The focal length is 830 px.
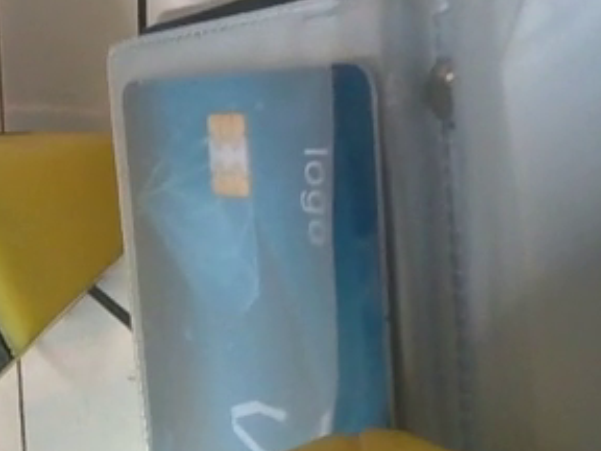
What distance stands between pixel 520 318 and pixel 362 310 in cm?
1.9

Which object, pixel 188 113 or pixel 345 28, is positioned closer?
pixel 345 28

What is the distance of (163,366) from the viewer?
13.4 centimetres

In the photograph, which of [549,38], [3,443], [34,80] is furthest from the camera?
[3,443]

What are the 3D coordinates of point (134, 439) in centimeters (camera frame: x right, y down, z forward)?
(-3.8, 5.0, 19.7)

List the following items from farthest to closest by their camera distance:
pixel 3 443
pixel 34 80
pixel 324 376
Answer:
pixel 3 443 > pixel 34 80 > pixel 324 376

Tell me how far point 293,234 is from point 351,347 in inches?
0.61

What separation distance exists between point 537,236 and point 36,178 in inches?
3.49

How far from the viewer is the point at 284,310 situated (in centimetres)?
10.6

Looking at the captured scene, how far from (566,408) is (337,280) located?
2.9cm

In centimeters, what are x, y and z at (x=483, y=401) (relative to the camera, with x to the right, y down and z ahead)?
(2.1, 2.0, 9.3)

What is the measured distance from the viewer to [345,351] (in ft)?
0.323

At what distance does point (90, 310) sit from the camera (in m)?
0.209

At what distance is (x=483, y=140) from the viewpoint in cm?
8.6

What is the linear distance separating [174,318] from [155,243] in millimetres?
12

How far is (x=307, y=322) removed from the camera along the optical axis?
103 millimetres

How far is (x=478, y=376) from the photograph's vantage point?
92 millimetres

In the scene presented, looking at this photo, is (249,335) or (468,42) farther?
(249,335)

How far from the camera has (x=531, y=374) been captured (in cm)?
8.6

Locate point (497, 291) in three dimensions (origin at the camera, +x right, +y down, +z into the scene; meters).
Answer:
(0.021, 0.007, 0.088)

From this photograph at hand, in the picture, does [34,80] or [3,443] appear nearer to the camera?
[34,80]

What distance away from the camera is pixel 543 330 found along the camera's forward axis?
84mm
